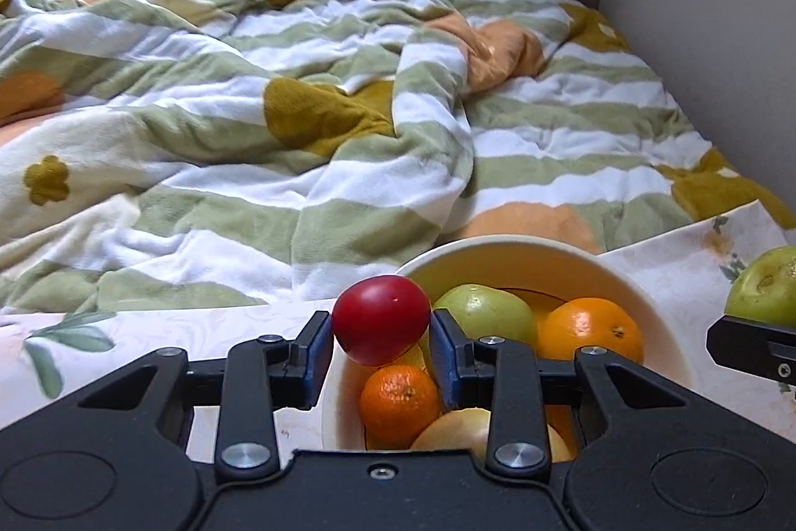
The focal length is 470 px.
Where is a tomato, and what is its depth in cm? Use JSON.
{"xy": [383, 314], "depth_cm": 13.7}
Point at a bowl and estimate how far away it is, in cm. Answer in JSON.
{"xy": [563, 272], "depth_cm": 24.0}
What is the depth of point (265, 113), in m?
0.539
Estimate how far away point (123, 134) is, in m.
0.493
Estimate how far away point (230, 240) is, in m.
0.451
